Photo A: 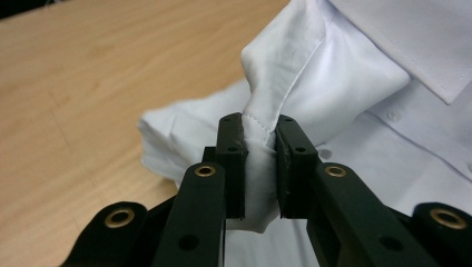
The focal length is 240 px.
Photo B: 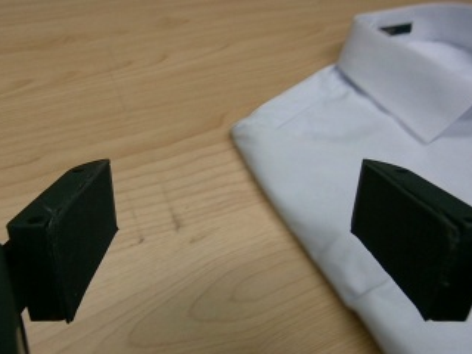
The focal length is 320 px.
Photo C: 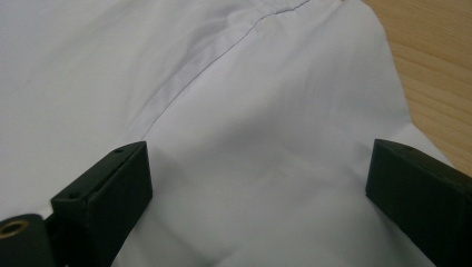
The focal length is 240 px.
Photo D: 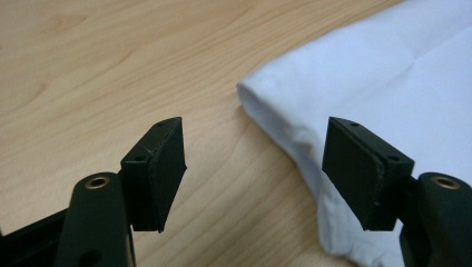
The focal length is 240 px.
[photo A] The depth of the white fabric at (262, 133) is 0.10 meters.
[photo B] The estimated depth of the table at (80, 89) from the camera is 0.24 meters.
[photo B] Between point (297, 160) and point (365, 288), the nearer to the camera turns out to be point (365, 288).
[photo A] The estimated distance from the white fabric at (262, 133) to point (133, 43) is 0.29 meters.
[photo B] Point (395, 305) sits 0.16 meters from the camera.
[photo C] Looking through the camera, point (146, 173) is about 0.08 meters away.
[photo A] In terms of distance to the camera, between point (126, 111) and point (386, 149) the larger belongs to point (126, 111).
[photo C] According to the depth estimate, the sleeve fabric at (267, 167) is 0.10 meters from the camera.
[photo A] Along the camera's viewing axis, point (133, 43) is 0.32 meters out.
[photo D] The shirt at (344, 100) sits 0.16 meters from the camera.
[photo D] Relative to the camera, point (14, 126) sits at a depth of 0.15 meters.
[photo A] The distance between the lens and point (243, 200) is 0.08 meters.
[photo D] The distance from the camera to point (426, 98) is 0.16 meters.
